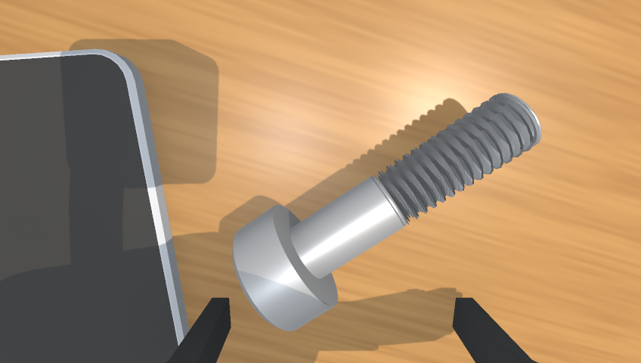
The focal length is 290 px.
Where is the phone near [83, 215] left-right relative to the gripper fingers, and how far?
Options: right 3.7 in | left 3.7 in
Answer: left 3.7 in
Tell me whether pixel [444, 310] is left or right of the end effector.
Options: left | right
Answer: right
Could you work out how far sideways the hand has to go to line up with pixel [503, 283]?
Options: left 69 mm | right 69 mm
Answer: right 69 mm
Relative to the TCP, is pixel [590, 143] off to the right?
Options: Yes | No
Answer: Yes
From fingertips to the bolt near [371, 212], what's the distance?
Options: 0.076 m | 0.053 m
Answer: 0.053 m
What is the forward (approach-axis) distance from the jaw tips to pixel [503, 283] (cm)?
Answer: 0.8 cm
